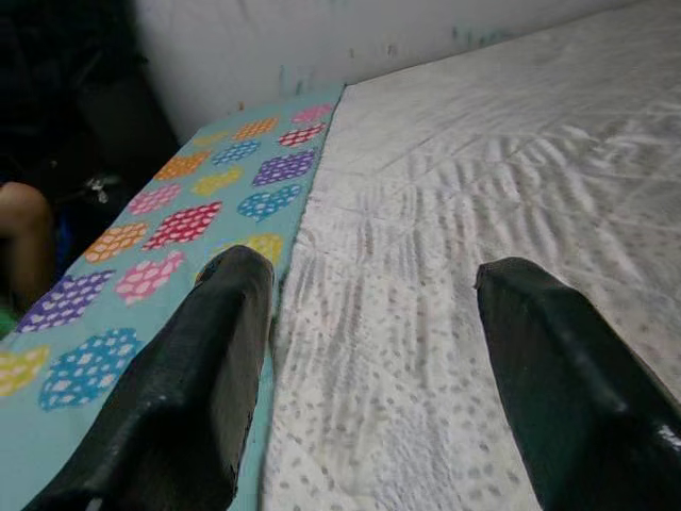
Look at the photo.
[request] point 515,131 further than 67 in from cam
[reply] no
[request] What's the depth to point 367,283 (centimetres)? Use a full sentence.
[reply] Point 367,283 lies at roughly 52 cm from the camera.
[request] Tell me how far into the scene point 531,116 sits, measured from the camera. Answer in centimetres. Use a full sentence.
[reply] Point 531,116 sits 77 cm from the camera.
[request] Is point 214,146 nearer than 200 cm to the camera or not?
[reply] yes
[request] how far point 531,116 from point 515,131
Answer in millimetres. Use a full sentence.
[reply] From point 531,116 to point 515,131 it is 61 mm.
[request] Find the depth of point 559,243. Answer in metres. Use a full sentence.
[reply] The camera is separated from point 559,243 by 0.48 m.
